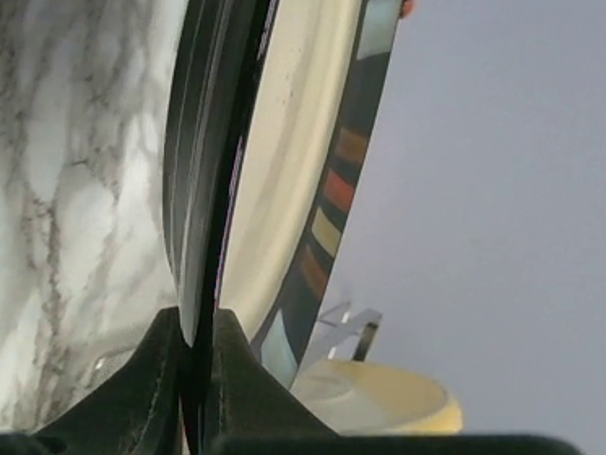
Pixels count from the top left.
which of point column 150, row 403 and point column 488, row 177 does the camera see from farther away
That's point column 488, row 177.
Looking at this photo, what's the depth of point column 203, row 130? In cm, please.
It's about 11.2 centimetres away.
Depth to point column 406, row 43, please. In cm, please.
Roughly 64.0 centimetres from the viewpoint.
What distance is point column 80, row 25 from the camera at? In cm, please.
I'd estimate 26.4 centimetres.
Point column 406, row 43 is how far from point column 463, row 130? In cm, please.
roughly 10.2 centimetres
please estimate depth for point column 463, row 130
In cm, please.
The depth is 63.1 centimetres.
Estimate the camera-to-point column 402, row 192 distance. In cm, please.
65.9 centimetres or so.
